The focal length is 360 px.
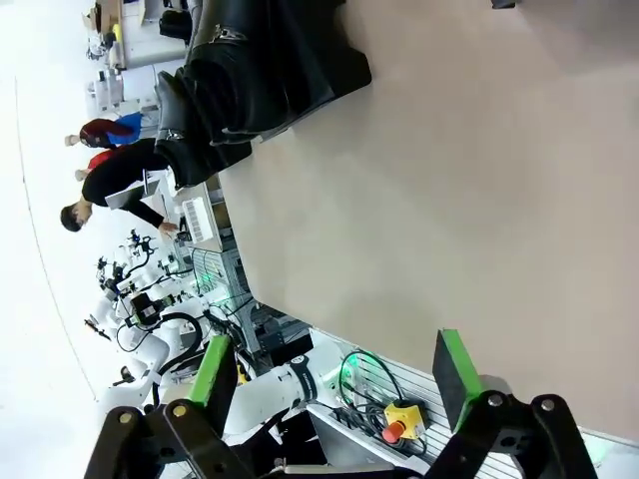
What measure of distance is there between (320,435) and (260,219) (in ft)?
2.770

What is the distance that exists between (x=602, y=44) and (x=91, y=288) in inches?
211.74

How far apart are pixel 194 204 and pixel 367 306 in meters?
1.591

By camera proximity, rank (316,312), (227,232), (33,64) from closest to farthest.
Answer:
1. (316,312)
2. (227,232)
3. (33,64)

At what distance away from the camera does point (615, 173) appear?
205 millimetres

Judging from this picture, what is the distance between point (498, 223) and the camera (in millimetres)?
317

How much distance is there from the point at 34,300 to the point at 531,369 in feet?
17.732

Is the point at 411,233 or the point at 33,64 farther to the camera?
the point at 33,64

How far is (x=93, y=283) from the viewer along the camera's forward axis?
4.305m

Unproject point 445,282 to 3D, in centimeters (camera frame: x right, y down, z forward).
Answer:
(14.4, 4.2, 39.9)

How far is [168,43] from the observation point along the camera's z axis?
9.912ft

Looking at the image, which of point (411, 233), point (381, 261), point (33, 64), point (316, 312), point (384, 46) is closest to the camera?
point (384, 46)

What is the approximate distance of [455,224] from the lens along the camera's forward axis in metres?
0.364

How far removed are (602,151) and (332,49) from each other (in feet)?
0.983

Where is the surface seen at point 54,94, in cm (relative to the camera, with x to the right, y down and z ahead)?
(-332.3, -189.9, 337.3)

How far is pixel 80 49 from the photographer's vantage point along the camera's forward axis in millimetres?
3384

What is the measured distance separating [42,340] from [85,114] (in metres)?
3.151

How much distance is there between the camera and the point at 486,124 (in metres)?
0.295

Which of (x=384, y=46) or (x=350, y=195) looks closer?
(x=384, y=46)

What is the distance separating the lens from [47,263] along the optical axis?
3866 millimetres

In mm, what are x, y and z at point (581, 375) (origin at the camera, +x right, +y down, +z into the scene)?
(248, 123, 266)

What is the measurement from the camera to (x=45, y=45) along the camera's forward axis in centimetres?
308.0

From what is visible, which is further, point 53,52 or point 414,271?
point 53,52
